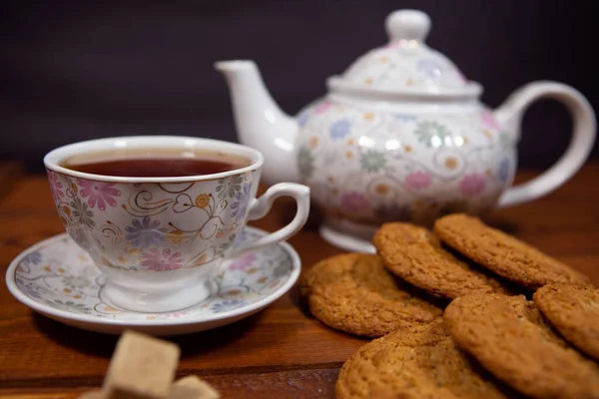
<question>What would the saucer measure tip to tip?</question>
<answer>~14.7 cm</answer>
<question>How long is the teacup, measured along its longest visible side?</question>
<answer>~11.9 cm</answer>
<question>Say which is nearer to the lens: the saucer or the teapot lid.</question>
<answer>the saucer</answer>
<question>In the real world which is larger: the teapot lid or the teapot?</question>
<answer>the teapot</answer>
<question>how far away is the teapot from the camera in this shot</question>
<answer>~51.3 cm</answer>
